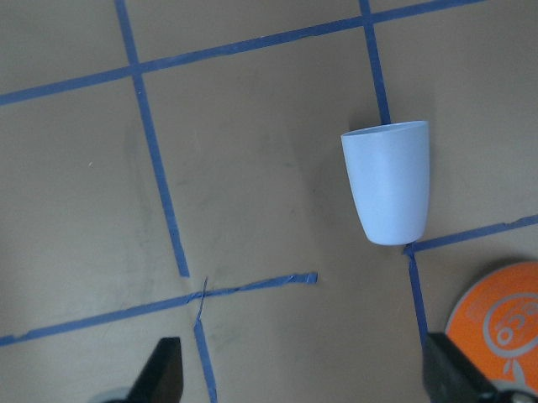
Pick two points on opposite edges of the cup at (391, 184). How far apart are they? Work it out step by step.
True size ≈ 6.8 cm
Endpoints: (351, 190), (428, 179)
Size in pixels = √((428 - 351)² + (190 - 179)²) = 78 px
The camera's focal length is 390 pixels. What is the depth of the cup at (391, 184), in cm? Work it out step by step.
Depth = focal length × true size / size in pixels = 390 × 6.8 / 78 = 34.0 cm
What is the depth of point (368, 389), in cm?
42.8
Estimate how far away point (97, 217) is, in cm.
39.7
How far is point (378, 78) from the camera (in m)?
0.40
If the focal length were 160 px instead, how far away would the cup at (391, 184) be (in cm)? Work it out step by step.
Depth = focal length × true size / size in pixels = 160 × 6.8 / 78 = 13.9 cm
